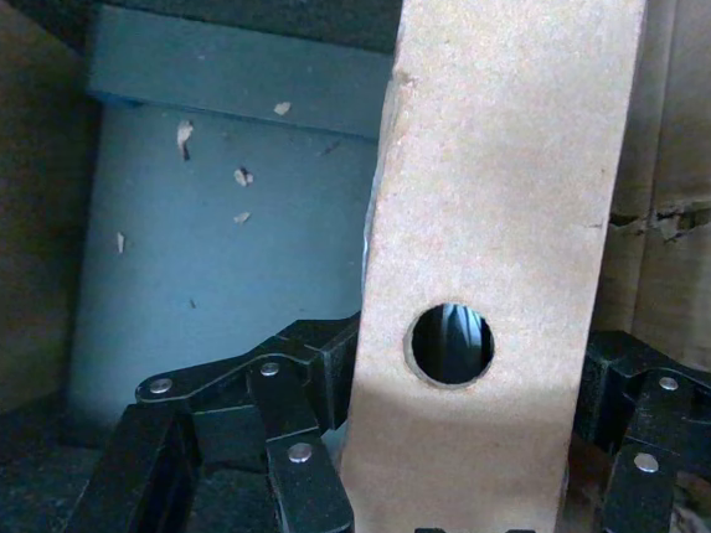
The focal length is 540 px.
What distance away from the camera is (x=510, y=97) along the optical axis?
0.379 feet

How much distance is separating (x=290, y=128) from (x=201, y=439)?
0.602 ft

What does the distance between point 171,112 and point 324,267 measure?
0.337 feet

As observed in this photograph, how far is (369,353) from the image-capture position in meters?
0.123

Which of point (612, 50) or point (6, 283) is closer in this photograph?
point (612, 50)

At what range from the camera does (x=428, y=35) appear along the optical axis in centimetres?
11.8

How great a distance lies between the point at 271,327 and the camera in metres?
0.273

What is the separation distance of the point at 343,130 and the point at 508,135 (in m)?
0.146

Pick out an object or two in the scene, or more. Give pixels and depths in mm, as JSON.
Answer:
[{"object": "cardboard box", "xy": [496, 228], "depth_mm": 117}]

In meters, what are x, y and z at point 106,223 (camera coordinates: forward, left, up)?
(0.278, 0.120, 0.021)

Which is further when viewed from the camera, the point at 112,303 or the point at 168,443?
the point at 112,303

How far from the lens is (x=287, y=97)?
25.3 centimetres

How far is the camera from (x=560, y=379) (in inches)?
4.55

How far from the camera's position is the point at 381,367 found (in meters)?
0.122

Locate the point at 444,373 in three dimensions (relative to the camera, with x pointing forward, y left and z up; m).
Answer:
(0.124, -0.021, -0.025)

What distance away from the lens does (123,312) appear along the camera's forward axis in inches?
11.03

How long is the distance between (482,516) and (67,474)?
203mm
